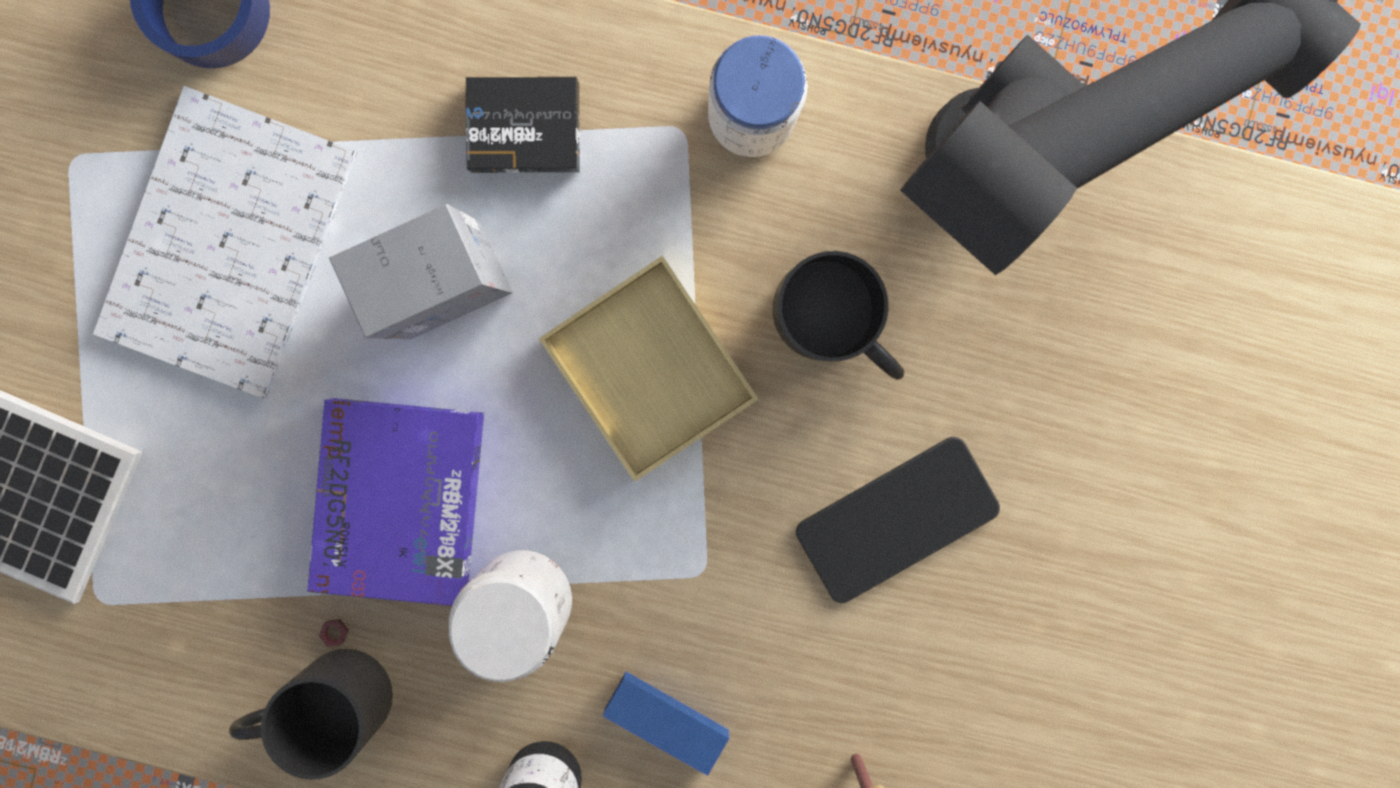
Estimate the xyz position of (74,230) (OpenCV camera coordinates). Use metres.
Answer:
(-0.494, -0.129, 1.199)

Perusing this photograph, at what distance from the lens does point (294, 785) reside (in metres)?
1.213

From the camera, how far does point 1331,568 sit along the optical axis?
1.208 metres

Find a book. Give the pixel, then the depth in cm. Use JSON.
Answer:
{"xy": [225, 242], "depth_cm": 118.9}

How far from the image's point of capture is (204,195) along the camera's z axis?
1.187 meters

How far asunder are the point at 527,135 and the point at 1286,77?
0.545 metres

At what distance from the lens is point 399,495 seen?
46.04 inches

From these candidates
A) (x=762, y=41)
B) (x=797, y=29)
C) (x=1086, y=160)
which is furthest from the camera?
(x=797, y=29)

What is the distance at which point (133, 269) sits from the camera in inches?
46.82

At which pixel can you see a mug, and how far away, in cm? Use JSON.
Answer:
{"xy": [834, 310], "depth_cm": 119.7}

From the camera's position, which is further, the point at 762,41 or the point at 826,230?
the point at 826,230

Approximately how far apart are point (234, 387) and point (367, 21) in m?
0.306

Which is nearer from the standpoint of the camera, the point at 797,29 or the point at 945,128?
the point at 945,128

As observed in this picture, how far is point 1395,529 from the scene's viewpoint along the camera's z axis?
1.207 m

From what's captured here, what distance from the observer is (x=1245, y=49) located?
92.7cm

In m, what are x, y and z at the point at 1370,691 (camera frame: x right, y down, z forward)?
(0.535, 0.237, 1.211)

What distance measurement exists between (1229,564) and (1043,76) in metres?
0.461

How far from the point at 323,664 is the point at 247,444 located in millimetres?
188

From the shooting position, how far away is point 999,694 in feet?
3.972
